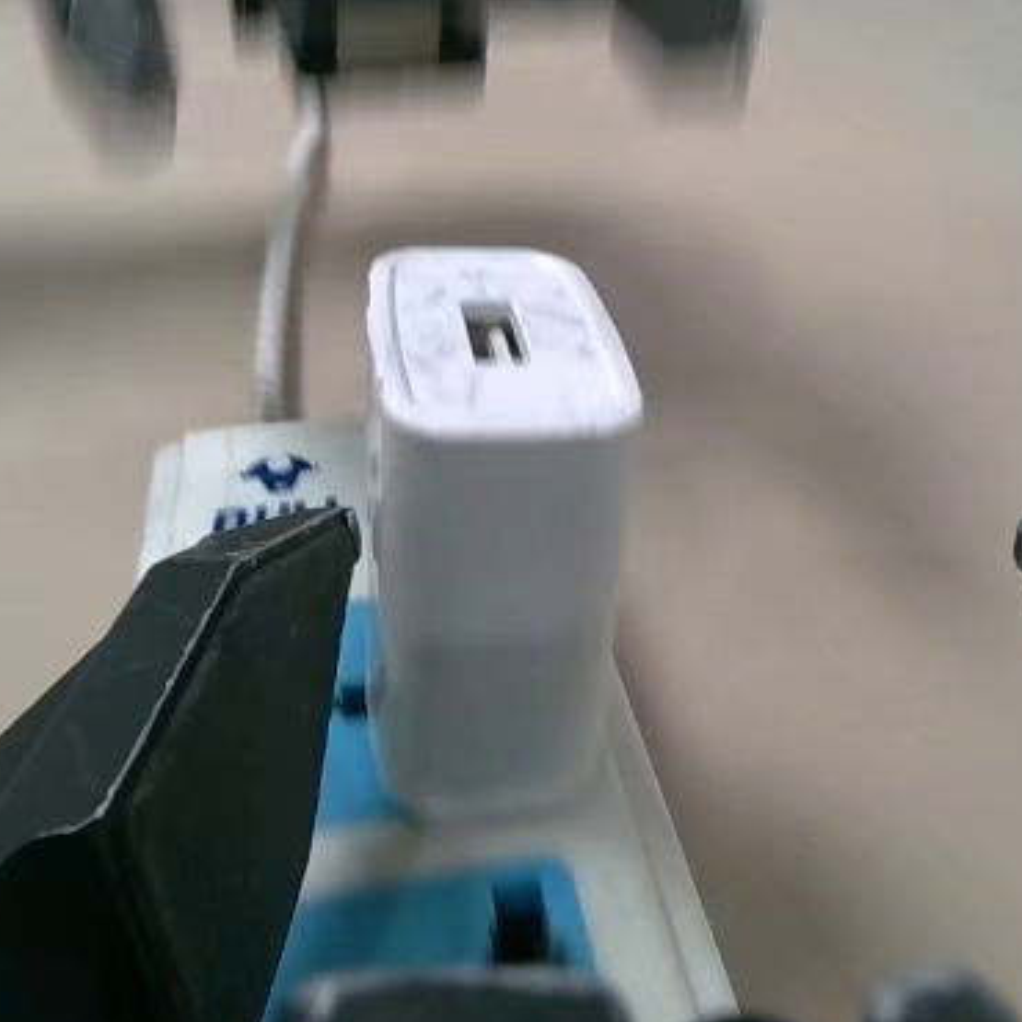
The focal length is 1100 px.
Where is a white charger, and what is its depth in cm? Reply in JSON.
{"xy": [504, 418], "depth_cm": 10.2}
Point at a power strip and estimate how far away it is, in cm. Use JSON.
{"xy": [584, 882], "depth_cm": 12.4}
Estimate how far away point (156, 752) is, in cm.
6.1
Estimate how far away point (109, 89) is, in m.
0.153
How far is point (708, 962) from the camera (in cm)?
11.9
